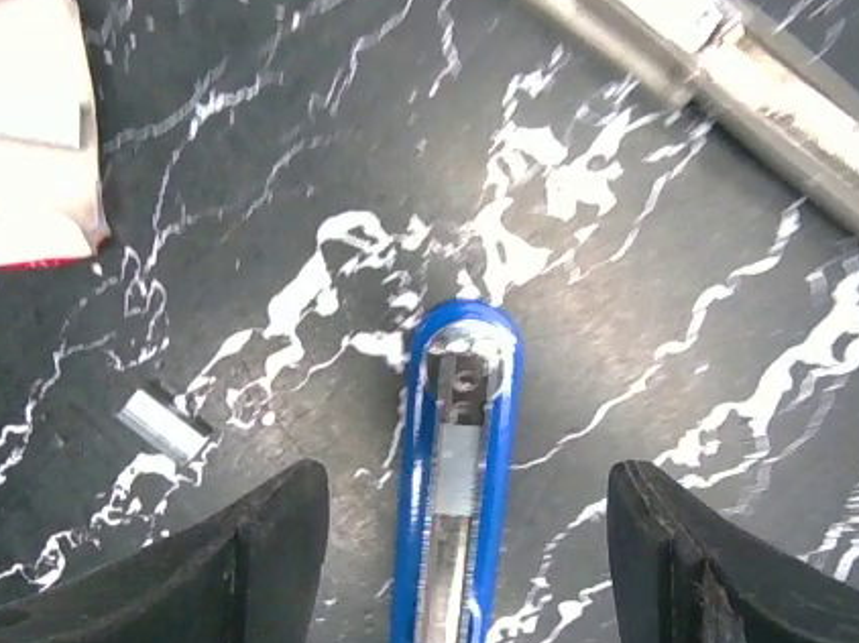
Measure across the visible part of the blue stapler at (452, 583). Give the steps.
Physical size ≈ 3.4 cm
Edge pixels: (394, 577), (496, 589)
Size in the image = √((496 − 394)² + (589 − 577)²) = 103 px
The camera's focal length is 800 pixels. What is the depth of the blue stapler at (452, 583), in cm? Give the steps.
Distance = focal length × physical size / size in the image = 800 × 3.4 / 103 = 26.4 cm
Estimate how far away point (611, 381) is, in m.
0.274
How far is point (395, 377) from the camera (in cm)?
26.8
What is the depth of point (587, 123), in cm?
26.3
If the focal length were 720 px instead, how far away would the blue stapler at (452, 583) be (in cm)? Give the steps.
Distance = focal length × physical size / size in the image = 720 × 3.4 / 103 = 23.8 cm
